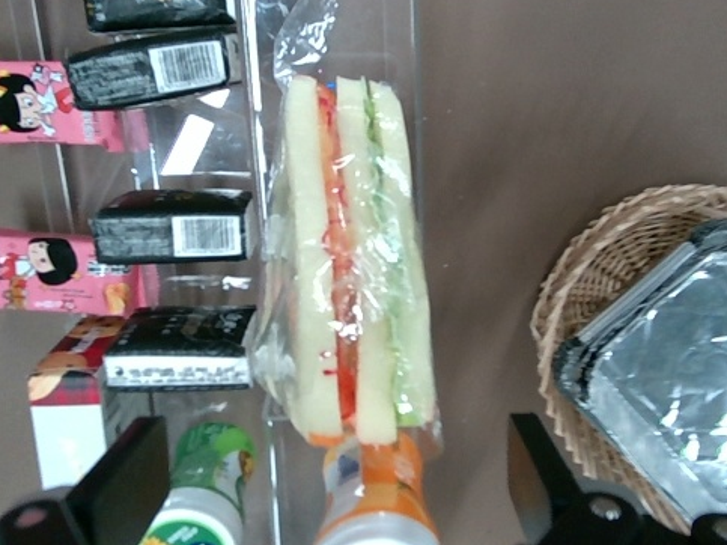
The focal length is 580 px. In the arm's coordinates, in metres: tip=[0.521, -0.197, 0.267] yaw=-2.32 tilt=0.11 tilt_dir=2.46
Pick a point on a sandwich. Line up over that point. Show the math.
Sandwich: pixel (351, 265)
Spot straight below the gripper: (348, 370)
Error right in the image ≈ 0.001 m
Error up in the image ≈ 0.025 m
Image right, in the arm's axes = (cos(yaw), sin(yaw)) = (cos(-2.32), sin(-2.32)) = (-0.681, -0.732)
Image up, in the arm's axes = (-sin(yaw), cos(yaw)) = (0.732, -0.681)
Move = error right × image right + error up × image up = 0.001 × (-0.681, -0.732) + 0.025 × (0.732, -0.681) = (0.018, -0.018) m
Target = tip + move = (0.521, -0.197) + (0.018, -0.018) = (0.539, -0.215) m
Length of the move = √(0.018² + (-0.018)²) = 0.025 m
Lined up before moving (within 0.02 m)? 0.025 ≥ 0.02, so no
